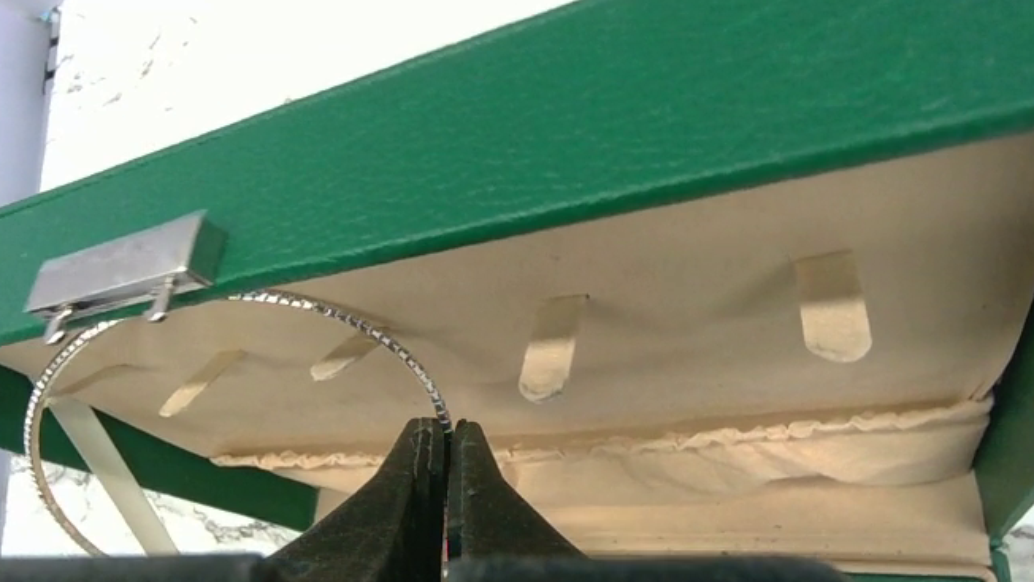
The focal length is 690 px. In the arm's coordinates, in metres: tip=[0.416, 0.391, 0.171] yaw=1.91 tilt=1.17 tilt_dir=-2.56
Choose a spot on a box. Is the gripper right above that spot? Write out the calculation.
Box: at (674, 191)
Where the gripper would land: (532, 451)
Error right in the picture ≈ 0.066 m
Error up in the picture ≈ 0.010 m
Picture right, in the arm's axes = (cos(yaw), sin(yaw)) = (cos(1.91), sin(1.91)) = (-0.333, 0.943)
Picture up, in the arm's axes = (-sin(yaw), cos(yaw)) = (-0.943, -0.333)
Move = error right × picture right + error up × picture up = 0.066 × (-0.333, 0.943) + 0.010 × (-0.943, -0.333) = (-0.031, 0.059) m
Target = tip + move = (0.416, 0.391) + (-0.031, 0.059) = (0.385, 0.450) m
Length of the move = √((-0.031)² + 0.059²) = 0.067 m
Lined up (within 0.02 m)? 0.067 ≥ 0.02, so no
